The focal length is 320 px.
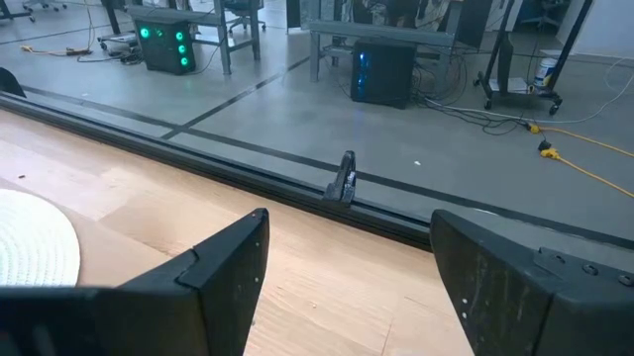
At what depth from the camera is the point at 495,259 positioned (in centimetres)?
6.9

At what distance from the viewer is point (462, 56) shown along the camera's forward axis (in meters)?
3.537

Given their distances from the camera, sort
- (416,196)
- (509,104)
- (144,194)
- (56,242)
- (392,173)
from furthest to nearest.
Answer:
(509,104) → (392,173) → (416,196) → (144,194) → (56,242)

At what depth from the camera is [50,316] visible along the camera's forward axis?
0.036 m

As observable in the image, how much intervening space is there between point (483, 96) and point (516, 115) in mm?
328

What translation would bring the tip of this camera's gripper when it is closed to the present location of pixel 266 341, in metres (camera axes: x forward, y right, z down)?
(0.099, -0.042, 0.089)

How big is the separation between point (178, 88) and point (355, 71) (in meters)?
1.511

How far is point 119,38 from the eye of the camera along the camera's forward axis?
339.8 centimetres

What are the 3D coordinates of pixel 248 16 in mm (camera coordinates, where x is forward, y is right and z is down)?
(3401, -721, -1709)

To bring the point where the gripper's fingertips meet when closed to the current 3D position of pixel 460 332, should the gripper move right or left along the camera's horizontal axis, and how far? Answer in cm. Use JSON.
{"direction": "right", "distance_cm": 8.9}

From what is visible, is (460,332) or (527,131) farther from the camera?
(527,131)

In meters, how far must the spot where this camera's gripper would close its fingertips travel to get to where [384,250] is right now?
0.180

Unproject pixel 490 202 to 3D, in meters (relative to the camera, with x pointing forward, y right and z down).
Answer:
(1.617, 0.886, 0.130)

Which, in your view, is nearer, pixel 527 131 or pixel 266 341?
pixel 266 341

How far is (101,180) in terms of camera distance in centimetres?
34.4

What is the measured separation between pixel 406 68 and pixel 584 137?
4.343ft

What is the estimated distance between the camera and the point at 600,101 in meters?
2.774

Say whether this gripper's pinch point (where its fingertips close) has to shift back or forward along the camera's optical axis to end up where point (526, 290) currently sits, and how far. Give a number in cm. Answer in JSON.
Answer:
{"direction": "back", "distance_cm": 4.9}

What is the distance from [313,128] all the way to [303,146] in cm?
27.3

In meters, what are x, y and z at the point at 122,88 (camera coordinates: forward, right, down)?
(2.709, -1.646, -0.750)

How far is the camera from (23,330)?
0.037 metres

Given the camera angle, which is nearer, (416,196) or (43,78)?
(416,196)

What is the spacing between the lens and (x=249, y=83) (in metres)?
2.903

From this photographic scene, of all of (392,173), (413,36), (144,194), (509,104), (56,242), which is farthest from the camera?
(509,104)

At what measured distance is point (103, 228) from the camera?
28.5 cm

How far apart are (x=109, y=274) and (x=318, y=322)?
6.52 inches

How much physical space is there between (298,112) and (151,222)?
7.222ft
